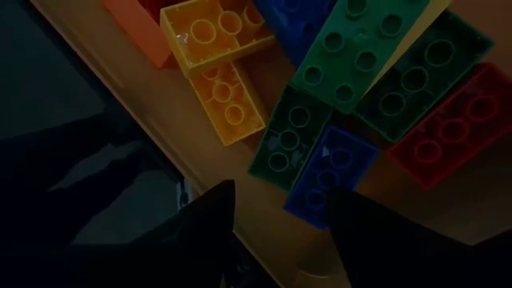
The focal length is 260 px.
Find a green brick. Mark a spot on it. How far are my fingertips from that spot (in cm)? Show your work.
Where the fingertips would meet: at (283, 189), depth ≈ 10.9 cm
Green brick: at (369, 24), depth ≈ 10.8 cm
Forward = object depth − fingertip depth = 10.8 − 10.9 = -0.1 cm
Right of the fingertips ≈ 3.6 cm
Down from the fingertips ≈ -6.9 cm
Distance = √(forward² + right² + down²) = √((-0.1)² + 3.6² + (-6.9)²) = 7.8 cm
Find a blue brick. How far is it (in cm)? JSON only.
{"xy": [344, 156], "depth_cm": 15.4}
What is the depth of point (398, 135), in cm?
14.5
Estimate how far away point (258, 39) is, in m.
0.14
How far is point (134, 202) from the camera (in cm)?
23.4
